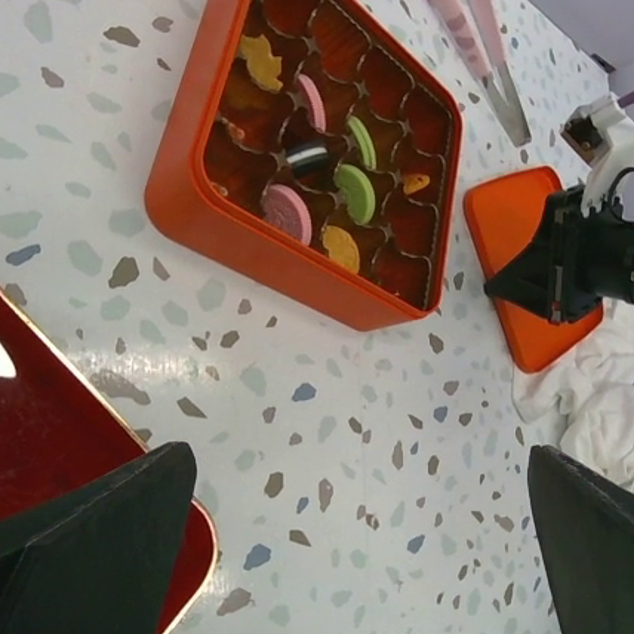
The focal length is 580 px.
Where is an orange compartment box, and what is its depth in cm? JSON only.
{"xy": [242, 114], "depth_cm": 32.5}
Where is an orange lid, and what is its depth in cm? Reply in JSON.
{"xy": [505, 206], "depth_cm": 57.1}
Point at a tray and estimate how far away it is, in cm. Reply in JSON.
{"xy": [5, 411], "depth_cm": 25.2}
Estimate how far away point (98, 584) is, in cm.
9.8
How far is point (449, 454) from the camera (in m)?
0.466
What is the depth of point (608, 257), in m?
0.413
